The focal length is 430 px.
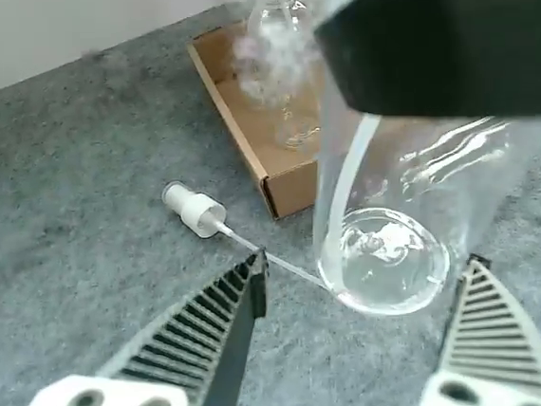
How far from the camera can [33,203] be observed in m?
0.307

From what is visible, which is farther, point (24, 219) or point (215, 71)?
point (215, 71)

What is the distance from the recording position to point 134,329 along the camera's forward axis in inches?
9.33

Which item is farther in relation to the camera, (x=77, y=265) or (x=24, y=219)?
(x=24, y=219)

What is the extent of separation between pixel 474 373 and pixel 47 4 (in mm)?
422

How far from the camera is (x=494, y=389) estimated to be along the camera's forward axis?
0.237ft

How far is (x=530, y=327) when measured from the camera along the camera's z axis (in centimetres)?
8.6

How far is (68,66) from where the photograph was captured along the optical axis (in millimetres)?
401

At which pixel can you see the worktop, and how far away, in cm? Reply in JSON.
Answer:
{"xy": [86, 161], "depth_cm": 32.2}

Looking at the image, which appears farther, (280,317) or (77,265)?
(77,265)

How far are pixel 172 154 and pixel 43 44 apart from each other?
0.190 m

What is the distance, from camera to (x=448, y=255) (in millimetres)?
226

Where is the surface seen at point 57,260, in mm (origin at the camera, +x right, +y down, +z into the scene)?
(-135, 36, 274)

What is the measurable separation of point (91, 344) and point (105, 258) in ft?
0.175

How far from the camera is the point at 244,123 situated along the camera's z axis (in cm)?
31.1

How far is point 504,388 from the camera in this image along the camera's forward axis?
7.3 centimetres

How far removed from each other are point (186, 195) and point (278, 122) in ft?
0.295

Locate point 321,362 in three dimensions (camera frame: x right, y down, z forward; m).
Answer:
(0.025, 0.078, 0.209)
